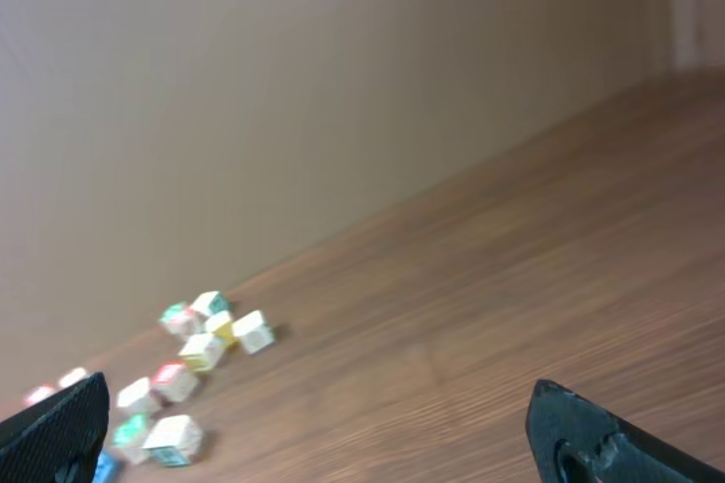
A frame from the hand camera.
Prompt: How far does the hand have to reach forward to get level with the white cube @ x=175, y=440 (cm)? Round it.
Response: 19

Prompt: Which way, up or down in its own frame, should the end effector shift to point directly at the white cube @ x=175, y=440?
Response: down

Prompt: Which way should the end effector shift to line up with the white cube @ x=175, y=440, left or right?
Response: left

